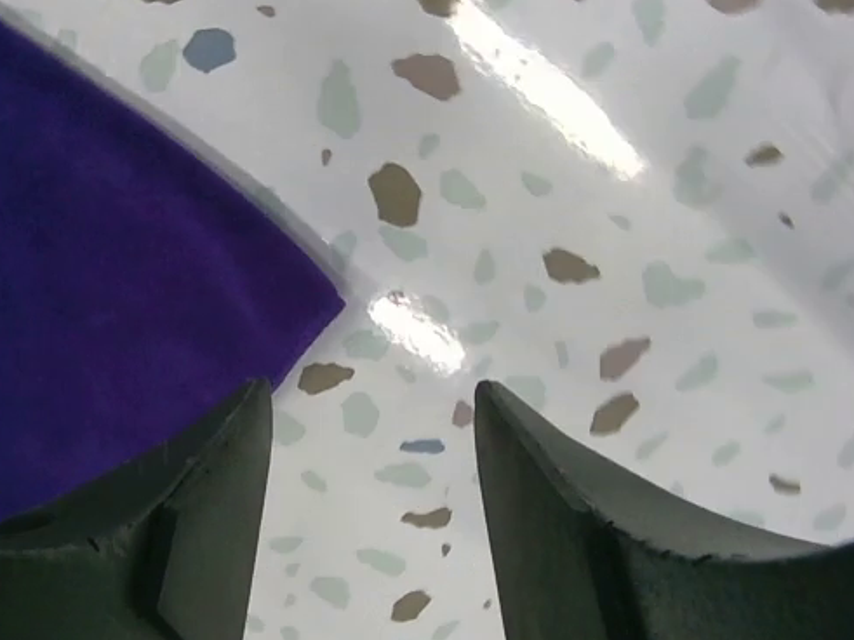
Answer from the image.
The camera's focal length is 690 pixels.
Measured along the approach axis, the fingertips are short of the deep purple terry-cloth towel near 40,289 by 69 mm.
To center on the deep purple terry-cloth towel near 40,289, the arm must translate left.
